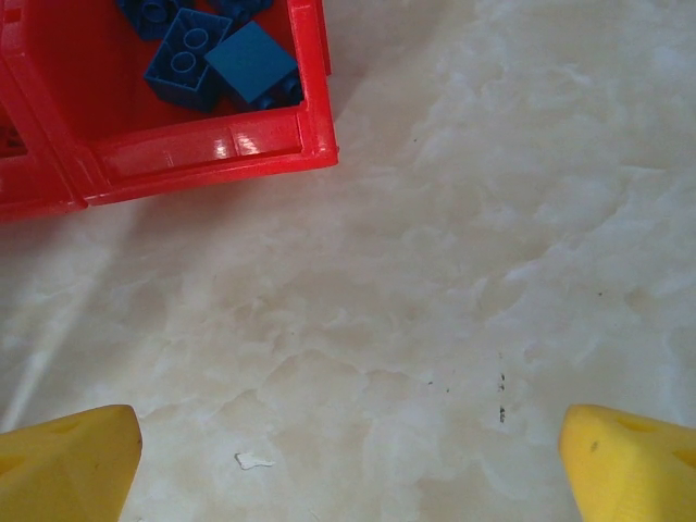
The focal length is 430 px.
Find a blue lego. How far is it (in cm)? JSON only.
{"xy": [259, 73], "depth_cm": 20.5}
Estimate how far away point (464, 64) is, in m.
0.239
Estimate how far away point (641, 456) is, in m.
0.070
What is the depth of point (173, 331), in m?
0.208
